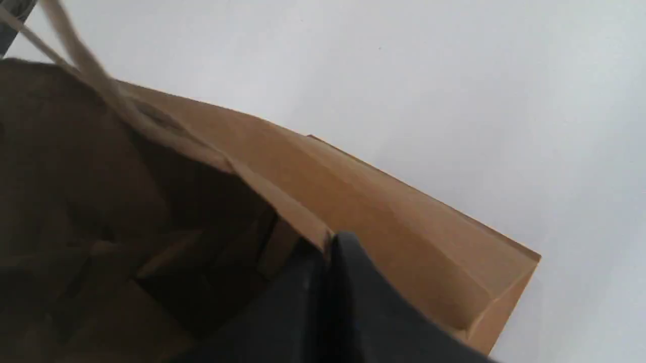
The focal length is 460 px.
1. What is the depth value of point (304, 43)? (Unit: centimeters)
46 centimeters
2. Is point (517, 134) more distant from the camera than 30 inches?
no
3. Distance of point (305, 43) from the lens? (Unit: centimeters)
46 centimeters
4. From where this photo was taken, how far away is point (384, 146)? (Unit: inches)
15 inches
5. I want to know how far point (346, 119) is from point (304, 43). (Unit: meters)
0.10 meters
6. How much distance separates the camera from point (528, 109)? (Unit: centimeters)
34 centimeters
